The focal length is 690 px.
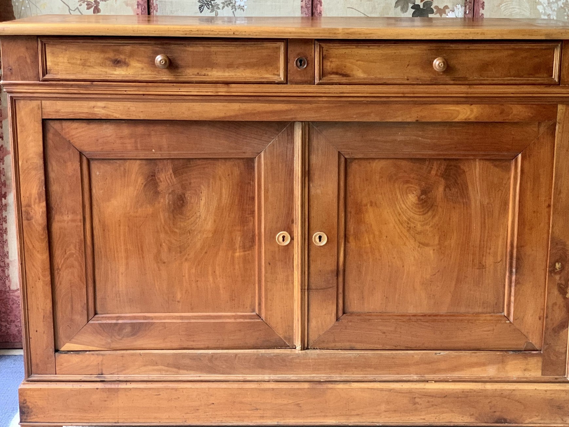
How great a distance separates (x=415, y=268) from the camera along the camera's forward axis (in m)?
1.64

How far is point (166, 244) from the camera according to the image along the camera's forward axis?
1.63 meters

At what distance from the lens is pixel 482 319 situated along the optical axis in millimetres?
1649

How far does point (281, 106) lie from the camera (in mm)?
1552

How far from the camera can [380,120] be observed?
155 cm

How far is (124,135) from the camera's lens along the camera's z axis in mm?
1572

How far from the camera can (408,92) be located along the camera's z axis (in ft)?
5.05

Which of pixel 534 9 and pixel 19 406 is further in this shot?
pixel 534 9

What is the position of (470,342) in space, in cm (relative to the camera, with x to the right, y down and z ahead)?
(45, 31, 166)

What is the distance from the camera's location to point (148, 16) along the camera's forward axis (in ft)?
6.31

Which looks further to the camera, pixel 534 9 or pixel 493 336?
pixel 534 9

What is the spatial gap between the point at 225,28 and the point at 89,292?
2.27ft

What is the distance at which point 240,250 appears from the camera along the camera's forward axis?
1638 mm

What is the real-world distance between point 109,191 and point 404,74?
73 cm

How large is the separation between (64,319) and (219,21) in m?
0.81

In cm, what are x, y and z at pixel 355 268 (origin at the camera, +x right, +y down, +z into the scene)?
(17, 13, 164)

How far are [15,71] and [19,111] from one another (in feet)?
0.29

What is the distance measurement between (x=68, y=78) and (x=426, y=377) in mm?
1087

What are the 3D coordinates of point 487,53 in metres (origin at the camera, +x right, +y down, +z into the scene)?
(0.45, -0.36, 1.53)

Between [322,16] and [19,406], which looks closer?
[19,406]

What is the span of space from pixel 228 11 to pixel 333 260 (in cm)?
90
